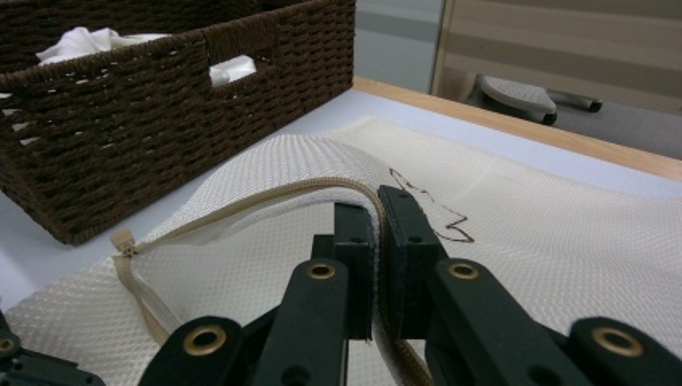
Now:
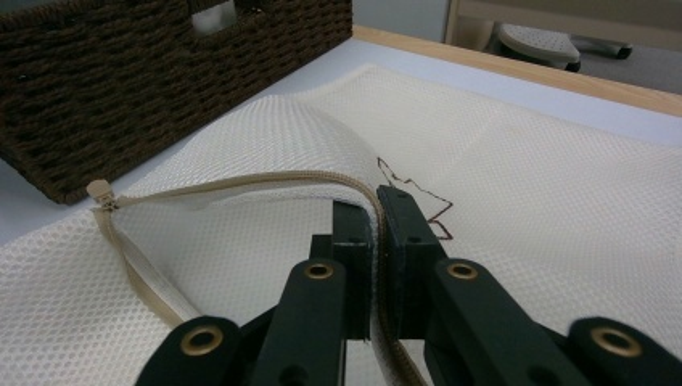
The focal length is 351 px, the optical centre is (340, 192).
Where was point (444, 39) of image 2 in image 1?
[431, 89]
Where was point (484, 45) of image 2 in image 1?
[468, 95]
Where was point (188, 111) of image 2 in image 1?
[199, 155]
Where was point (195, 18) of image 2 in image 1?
[212, 70]
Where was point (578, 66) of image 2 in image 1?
[554, 117]
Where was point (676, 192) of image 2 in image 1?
[660, 245]
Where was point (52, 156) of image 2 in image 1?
[66, 197]
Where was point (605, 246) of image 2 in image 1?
[602, 297]
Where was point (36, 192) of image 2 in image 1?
[41, 231]
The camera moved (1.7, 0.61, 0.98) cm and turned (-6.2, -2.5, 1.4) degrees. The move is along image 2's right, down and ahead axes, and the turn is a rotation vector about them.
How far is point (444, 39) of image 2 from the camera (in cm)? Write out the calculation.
Match in image 1: (431, 89)
Lens distortion: small
Corrected for the turn = (431, 89) rotated by (6.2, 2.5, -1.4) degrees = (448, 42)
Parallax in x = 448 - 444 = 4 px, too small to triangulate
Estimated depth ≈ 135.8 cm
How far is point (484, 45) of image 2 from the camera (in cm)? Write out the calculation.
Match in image 1: (468, 95)
Lens distortion: small
Corrected for the turn = (468, 95) rotated by (6.2, 2.5, -1.4) degrees = (488, 47)
Parallax in x = 488 - 484 = 4 px, too small to triangulate
Estimated depth ≈ 164.6 cm
